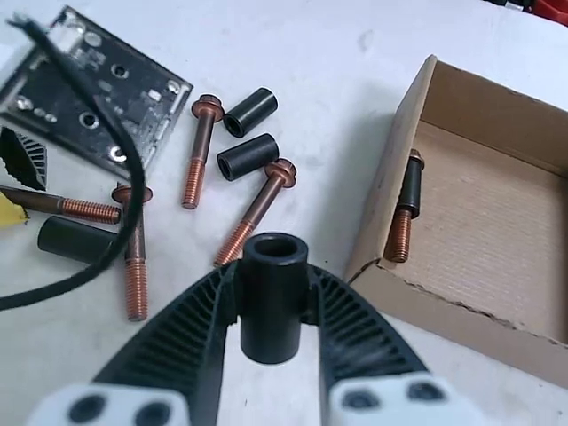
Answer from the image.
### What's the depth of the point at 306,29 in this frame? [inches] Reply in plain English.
13.0 inches, roughly.

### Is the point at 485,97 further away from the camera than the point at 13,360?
yes

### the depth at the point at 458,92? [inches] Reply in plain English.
Roughly 10.3 inches.

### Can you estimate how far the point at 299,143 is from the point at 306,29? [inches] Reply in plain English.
Straight line: 4.7 inches.

